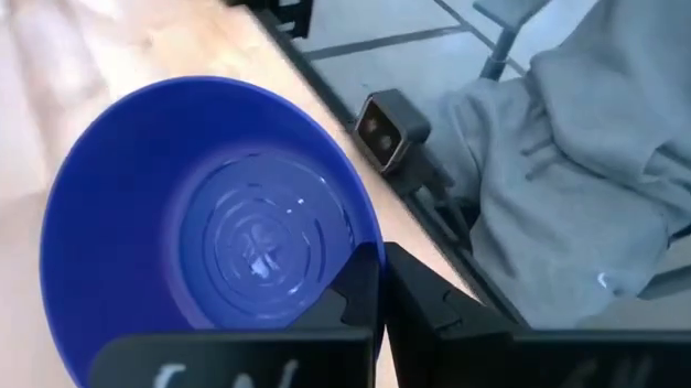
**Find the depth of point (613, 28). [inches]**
21.8 in.

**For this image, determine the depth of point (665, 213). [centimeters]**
51.6 cm.

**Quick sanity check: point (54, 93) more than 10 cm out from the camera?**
Yes.

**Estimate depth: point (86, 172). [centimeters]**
11.7 cm.

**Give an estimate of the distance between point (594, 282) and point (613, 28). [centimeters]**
39.8 cm.

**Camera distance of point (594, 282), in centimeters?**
47.0 cm.

